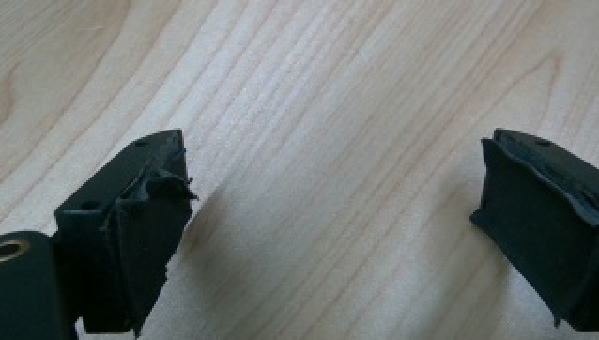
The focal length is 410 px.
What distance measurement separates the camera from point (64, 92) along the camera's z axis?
121mm

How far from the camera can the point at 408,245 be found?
99 mm

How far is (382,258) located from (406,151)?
29 millimetres

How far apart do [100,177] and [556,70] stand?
12.1 cm

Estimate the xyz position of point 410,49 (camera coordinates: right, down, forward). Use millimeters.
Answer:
(33, -36, 120)

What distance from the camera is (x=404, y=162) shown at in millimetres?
107

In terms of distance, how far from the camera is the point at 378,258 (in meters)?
0.098

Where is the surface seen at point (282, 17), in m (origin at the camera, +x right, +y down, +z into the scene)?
(-0.005, -0.048, 0.127)

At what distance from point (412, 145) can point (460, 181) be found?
0.051ft

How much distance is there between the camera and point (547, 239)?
0.237 ft

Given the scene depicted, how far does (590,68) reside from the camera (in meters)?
0.115

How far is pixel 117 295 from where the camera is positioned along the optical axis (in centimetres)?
6.5

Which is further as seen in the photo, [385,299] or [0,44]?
[0,44]

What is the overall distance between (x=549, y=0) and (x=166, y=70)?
0.121 m

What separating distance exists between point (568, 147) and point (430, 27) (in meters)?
0.052

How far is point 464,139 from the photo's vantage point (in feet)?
0.356

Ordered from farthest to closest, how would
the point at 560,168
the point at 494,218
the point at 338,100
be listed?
the point at 338,100
the point at 494,218
the point at 560,168

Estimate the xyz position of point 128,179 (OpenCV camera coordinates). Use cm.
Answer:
(-2.9, 0.2, 6.9)

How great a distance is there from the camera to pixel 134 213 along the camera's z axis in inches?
2.67

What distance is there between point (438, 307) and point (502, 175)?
0.110 feet

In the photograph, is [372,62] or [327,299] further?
[372,62]

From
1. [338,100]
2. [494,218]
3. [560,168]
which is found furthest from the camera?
[338,100]
